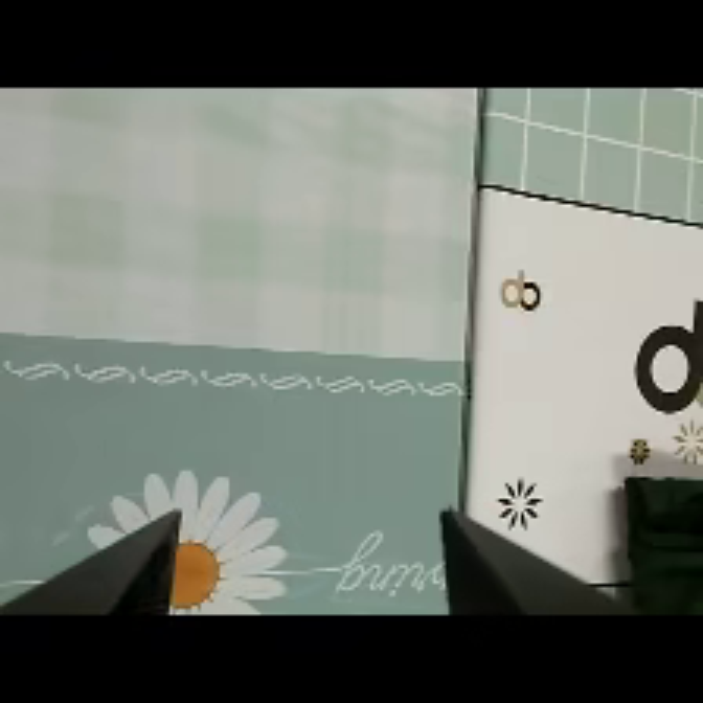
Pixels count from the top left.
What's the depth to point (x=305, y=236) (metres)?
0.449 metres
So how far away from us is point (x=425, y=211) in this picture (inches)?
18.9 inches
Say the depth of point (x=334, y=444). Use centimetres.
45.6 centimetres
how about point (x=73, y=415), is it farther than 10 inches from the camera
yes
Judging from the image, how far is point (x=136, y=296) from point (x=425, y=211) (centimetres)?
20.0 centimetres
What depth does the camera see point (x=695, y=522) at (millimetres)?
539 millimetres
